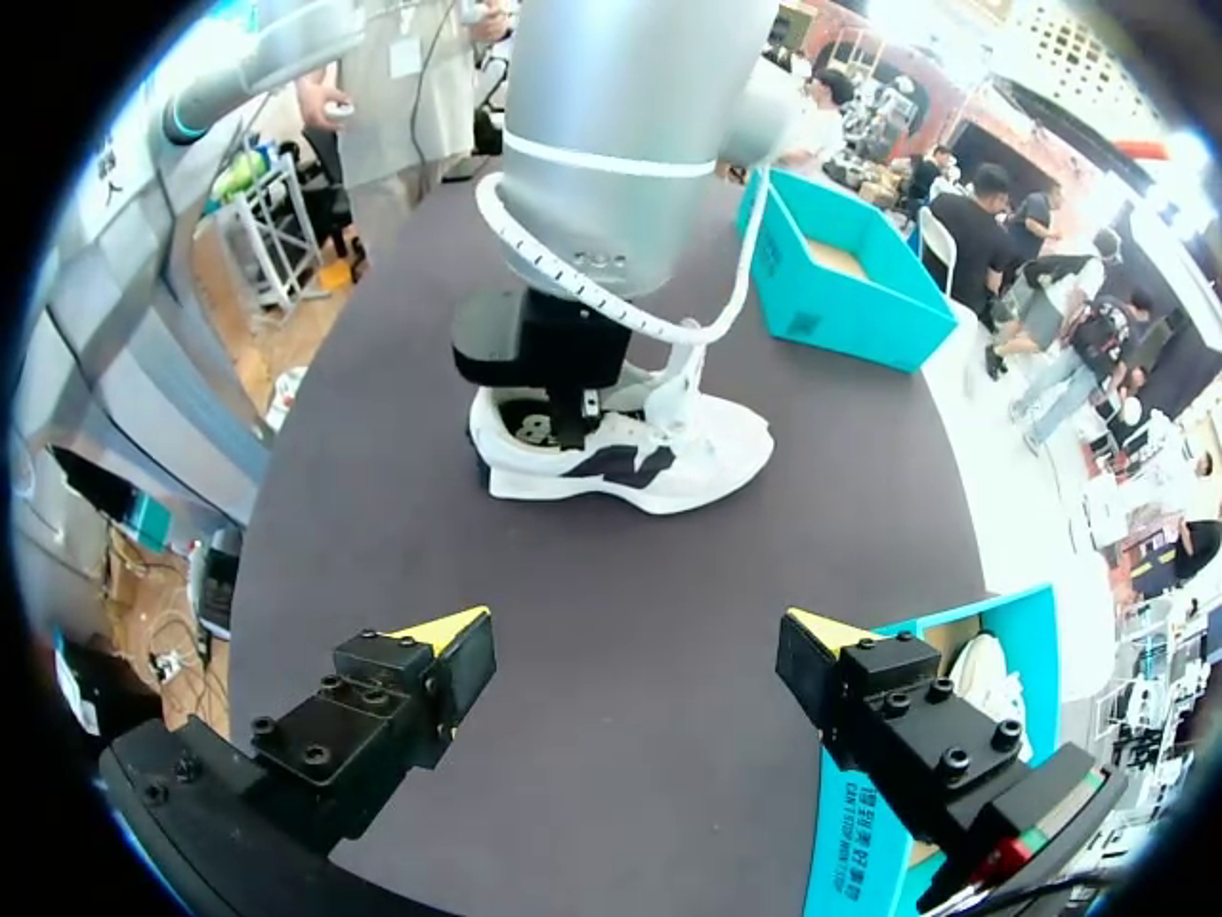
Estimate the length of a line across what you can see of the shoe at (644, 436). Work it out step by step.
Physical size: about 26.2 cm
Edges: (487, 469), (754, 414)
Size in pixels = sqrt((754 - 487)^2 + (469 - 414)^2) = 273 px
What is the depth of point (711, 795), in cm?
27.4
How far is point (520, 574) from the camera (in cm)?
34.4
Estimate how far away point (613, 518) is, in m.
0.382
